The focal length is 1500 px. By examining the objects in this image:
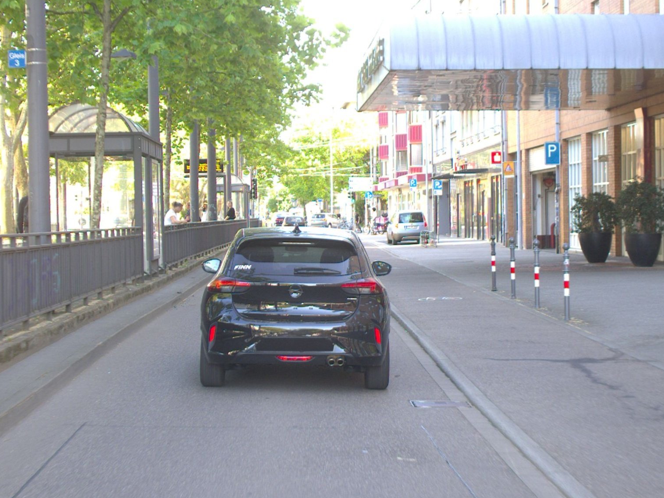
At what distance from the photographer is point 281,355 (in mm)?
12407

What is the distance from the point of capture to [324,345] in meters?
12.4

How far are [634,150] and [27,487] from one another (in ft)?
120

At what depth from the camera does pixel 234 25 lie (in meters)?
23.5

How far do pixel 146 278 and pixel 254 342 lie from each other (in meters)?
12.4

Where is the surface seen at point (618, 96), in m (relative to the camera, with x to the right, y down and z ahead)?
(8.51, -4.49, 44.73)

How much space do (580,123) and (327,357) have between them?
39512 millimetres

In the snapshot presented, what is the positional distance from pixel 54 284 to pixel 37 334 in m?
1.15

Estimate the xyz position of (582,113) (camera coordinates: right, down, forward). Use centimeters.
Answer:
(833, -448, 5001)

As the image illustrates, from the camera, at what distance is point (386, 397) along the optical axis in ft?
42.2

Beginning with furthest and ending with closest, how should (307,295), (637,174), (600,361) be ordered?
(637,174) → (600,361) → (307,295)

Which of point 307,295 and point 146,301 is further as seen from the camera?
point 146,301

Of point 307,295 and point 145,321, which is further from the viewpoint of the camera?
point 145,321

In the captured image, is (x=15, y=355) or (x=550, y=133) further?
(x=550, y=133)

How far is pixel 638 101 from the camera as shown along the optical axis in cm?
4198

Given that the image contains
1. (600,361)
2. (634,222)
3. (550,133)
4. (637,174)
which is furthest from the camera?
(550,133)

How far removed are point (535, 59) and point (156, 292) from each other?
11291mm

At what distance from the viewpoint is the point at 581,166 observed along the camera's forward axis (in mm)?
51149

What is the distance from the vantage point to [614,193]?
3971 centimetres

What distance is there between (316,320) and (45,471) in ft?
12.2

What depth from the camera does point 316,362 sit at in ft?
40.5

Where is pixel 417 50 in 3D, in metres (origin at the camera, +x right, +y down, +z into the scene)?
(1.80, -4.16, 31.61)

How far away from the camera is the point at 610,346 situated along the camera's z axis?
55.6ft
